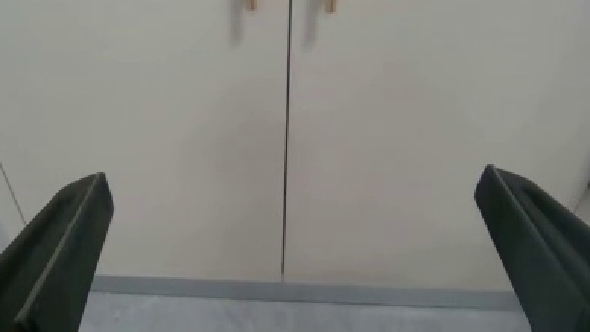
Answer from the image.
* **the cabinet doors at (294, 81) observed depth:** 60.2 centimeters
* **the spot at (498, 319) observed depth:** 90.6 centimeters
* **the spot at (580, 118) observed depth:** 62.8 centimeters
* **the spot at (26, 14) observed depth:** 55.2 centimeters
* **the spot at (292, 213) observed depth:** 72.5 centimeters
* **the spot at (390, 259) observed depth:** 78.1 centimeters
